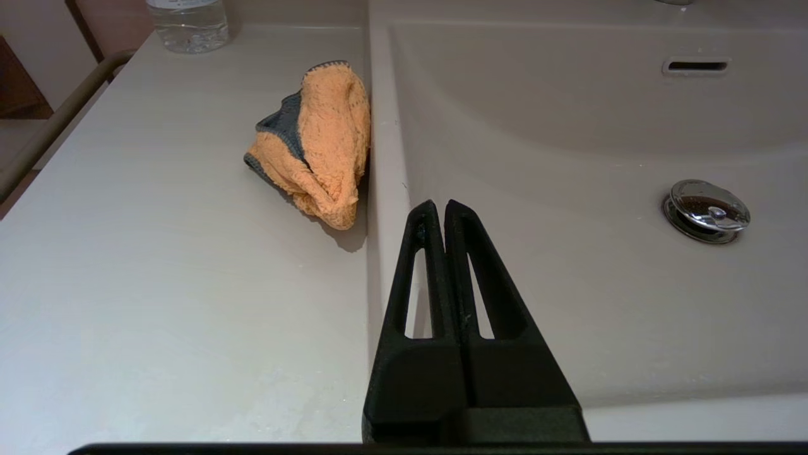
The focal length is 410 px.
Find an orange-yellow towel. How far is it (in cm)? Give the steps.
Pixel: (314, 141)
Endpoints: (287, 195), (368, 100)
Size in the image = sqrt((368 - 287)^2 + (195 - 100)^2) = 125 px
Actual size ≈ 7.3 cm
Distance = focal length * actual size / size in the image = 410 * 7.3 / 125 = 23.9 cm
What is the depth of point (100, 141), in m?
0.310
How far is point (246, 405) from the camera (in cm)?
18.5
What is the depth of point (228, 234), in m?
0.254
